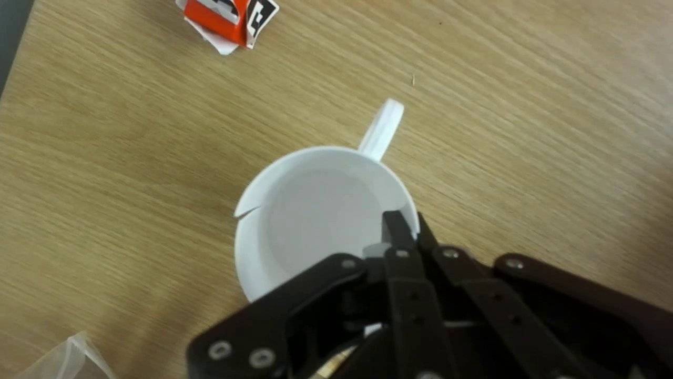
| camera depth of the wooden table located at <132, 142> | 0.236 metres |
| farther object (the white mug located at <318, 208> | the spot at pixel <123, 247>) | The spot at pixel <123, 247> |
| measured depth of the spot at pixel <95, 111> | 0.233 metres |
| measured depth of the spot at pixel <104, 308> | 0.258 metres |
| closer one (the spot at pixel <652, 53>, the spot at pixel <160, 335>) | The spot at pixel <652, 53> |
